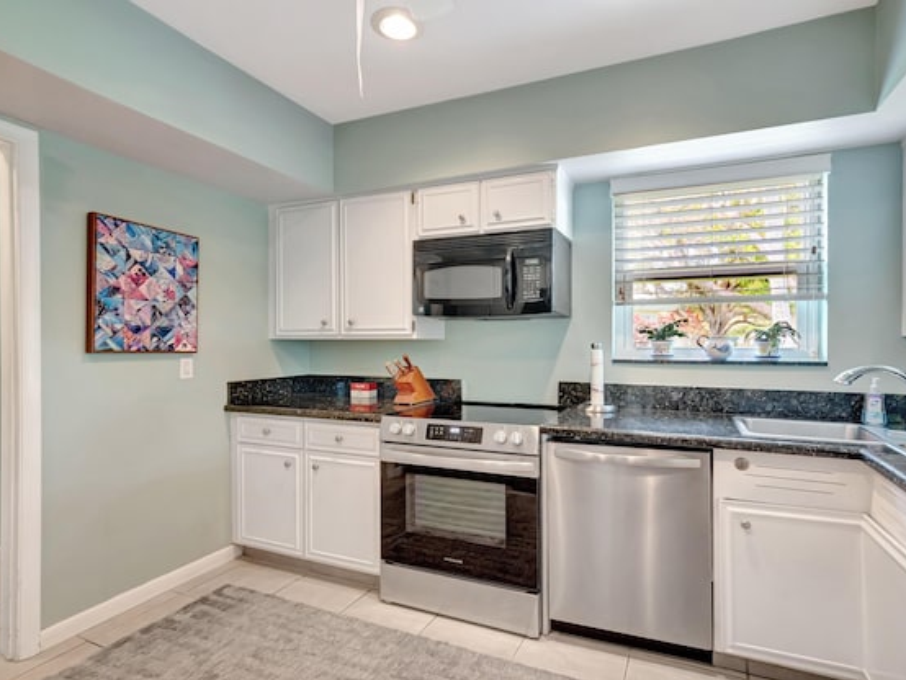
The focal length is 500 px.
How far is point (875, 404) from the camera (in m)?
2.156
